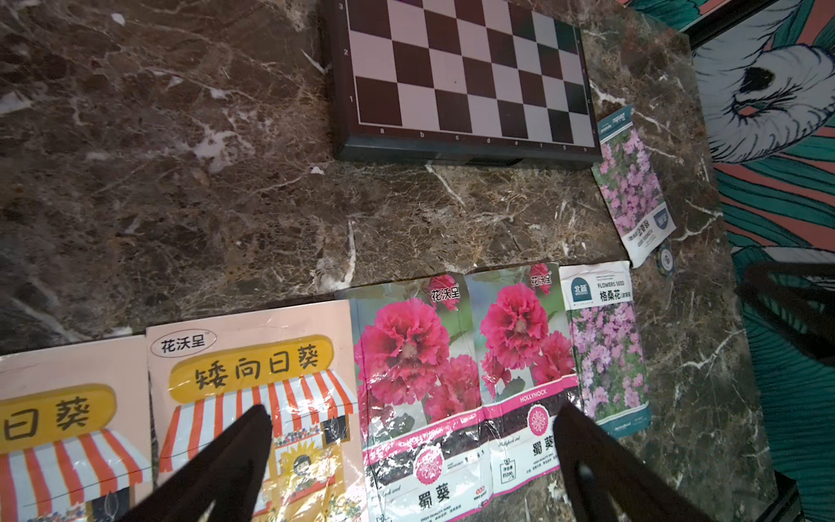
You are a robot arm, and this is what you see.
> where is the magenta-flower seed packet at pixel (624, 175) relative to the camera? answer as x, y, z in millimetres, using x right, y down, z forward.
(268, -92, 365)
